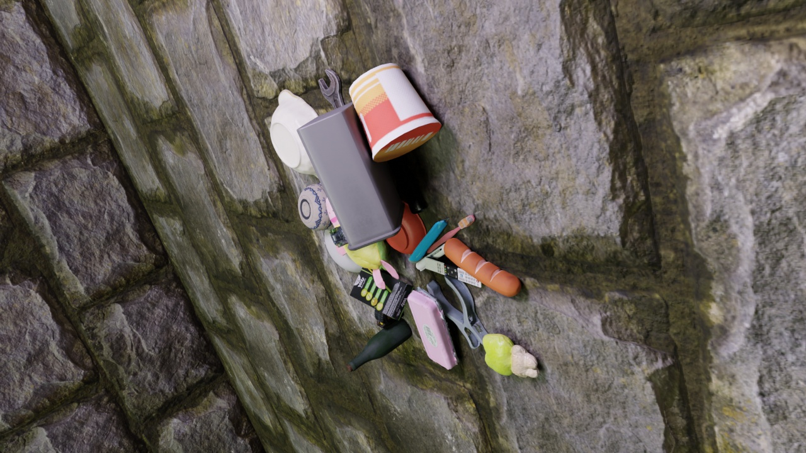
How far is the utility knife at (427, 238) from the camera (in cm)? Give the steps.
Opposite edges: (445, 219), (412, 262)
Real size across the view ≈ 10.4 cm
Apparent size = sqrt((445 - 412)^2 + (262 - 219)^2) = 54 px
Focal length ≈ 580 px
Depth = focal length * real size / apparent size = 580 * 10.4 / 54 = 111.7 cm
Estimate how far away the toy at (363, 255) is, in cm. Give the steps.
Opposite edges: (328, 214), (399, 277)
Real size across the view ≈ 20.2 cm
Apparent size = sqrt((399 - 328)^2 + (277 - 214)^2) = 95 px
Depth = focal length * real size / apparent size = 580 * 20.2 / 95 = 123.3 cm
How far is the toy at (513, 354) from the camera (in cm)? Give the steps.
Opposite edges: (482, 339), (537, 376)
Real size across the view ≈ 12.4 cm
Apparent size = sqrt((537 - 482)^2 + (376 - 339)^2) = 66 px
Depth = focal length * real size / apparent size = 580 * 12.4 / 66 = 109.0 cm
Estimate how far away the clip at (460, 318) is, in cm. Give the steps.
Opposite edges: (432, 279), (480, 344)
Real size across the view ≈ 15.6 cm
Apparent size = sqrt((480 - 432)^2 + (344 - 279)^2) = 81 px
Depth = focal length * real size / apparent size = 580 * 15.6 / 81 = 111.7 cm
